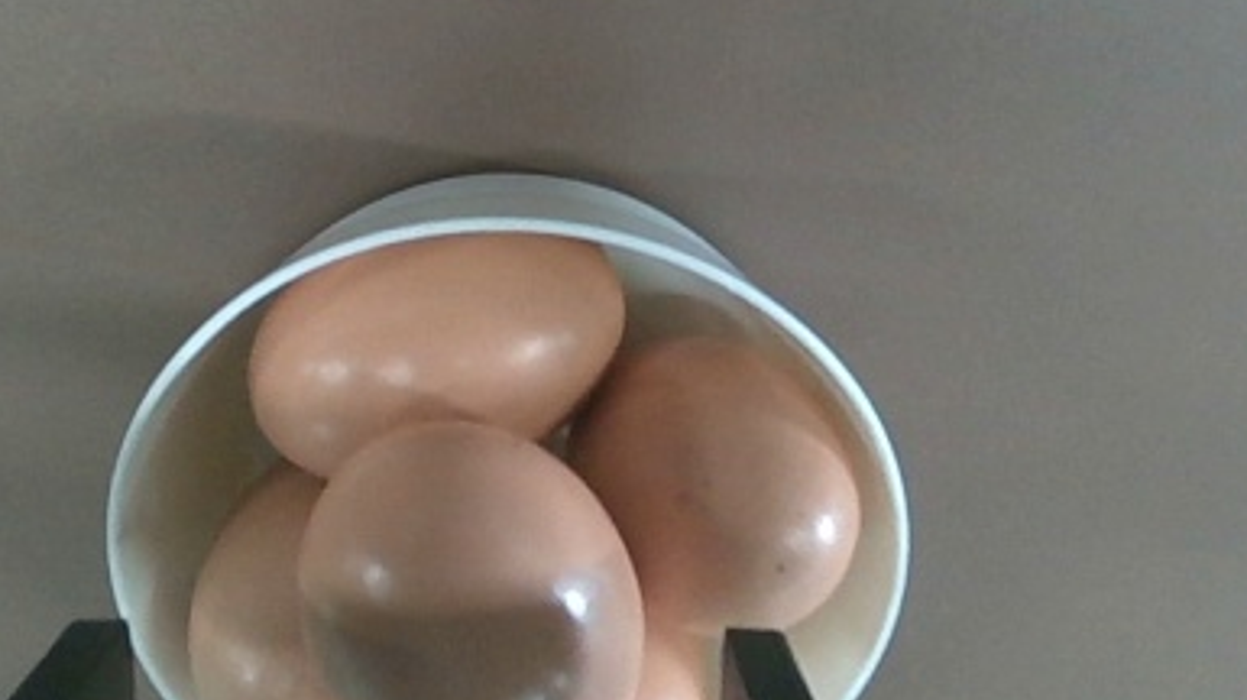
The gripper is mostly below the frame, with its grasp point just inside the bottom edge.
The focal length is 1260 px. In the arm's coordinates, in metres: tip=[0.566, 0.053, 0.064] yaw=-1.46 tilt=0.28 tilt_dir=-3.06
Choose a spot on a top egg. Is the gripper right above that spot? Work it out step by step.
Top egg: at (461, 601)
Spot straight below the gripper: (437, 678)
Error right in the picture: about 0.004 m
Error up in the picture: about 0.018 m
Picture right, in the arm's axes = (cos(yaw), sin(yaw)) = (cos(-1.46), sin(-1.46)) = (0.111, -0.994)
Picture up, in the arm's axes = (-sin(yaw), cos(yaw)) = (0.994, 0.111)
Move = error right * picture right + error up * picture up = 0.004 * (0.111, -0.994) + 0.018 * (0.994, 0.111) = (0.018, -0.002) m
New position = tip + move = (0.566, 0.053) + (0.018, -0.002) = (0.584, 0.051) m
Distance to move = sqrt(0.018^2 + (-0.002)^2) = 0.018 m
Lined up (within 0.02 m)? 0.018 < 0.02, so yes
